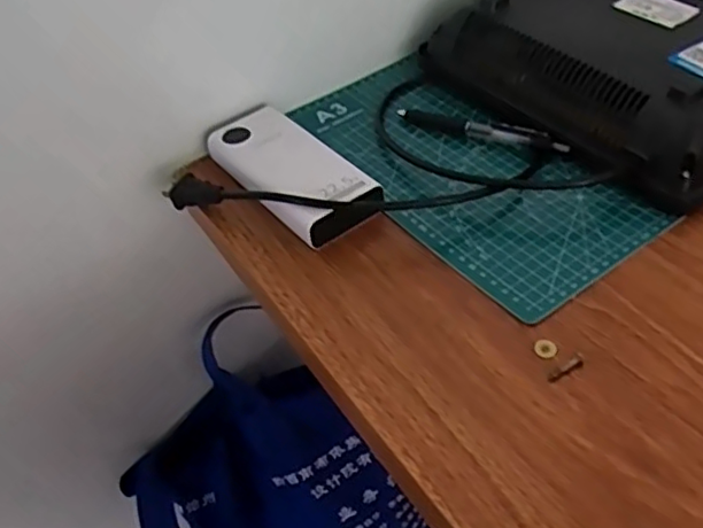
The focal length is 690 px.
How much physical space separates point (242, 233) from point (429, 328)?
15.4cm

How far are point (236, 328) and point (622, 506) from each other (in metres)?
0.484

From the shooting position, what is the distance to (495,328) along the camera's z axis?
422mm

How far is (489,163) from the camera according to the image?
1.750 feet

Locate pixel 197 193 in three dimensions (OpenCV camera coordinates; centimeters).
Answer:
(-11.8, -5.4, 53.1)

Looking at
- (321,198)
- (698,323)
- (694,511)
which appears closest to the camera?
(694,511)

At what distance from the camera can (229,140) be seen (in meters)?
0.544

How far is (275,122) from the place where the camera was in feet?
1.798

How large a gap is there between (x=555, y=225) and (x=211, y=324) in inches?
15.25

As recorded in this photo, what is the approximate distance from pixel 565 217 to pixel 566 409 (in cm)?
15.7

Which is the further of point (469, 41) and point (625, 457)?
point (469, 41)

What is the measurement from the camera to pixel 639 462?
0.357 m

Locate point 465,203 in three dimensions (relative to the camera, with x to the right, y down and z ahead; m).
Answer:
(0.082, -0.043, 0.498)

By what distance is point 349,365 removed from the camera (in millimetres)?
412

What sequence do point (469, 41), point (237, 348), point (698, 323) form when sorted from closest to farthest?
point (698, 323) < point (469, 41) < point (237, 348)

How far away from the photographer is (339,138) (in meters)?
0.571

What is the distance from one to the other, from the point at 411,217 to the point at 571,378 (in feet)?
0.529

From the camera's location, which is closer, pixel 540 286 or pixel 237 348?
pixel 540 286

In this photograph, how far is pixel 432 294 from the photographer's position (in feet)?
1.466

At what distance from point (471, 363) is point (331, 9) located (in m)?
0.502

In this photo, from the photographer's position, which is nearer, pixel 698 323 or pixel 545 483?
pixel 545 483

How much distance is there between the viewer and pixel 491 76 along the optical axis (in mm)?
575

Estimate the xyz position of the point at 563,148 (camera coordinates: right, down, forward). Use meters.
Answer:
(0.160, -0.087, 0.524)
